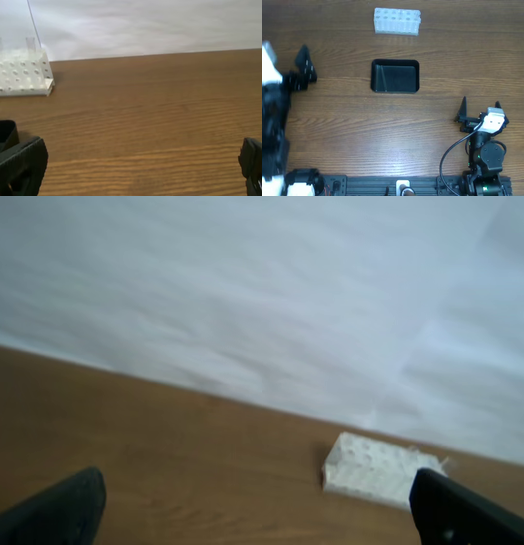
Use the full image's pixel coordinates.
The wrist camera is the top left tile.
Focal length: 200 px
Looking down the gripper's axis, how far ahead of the tips is the rack at pixel [2, 73]? Report lengths in meters. Round it. Reply in plain English.

About 0.31 meters, forward only.

Horizontally speaking, is the rack at pixel [2, 73] right of the tool tip?

No.

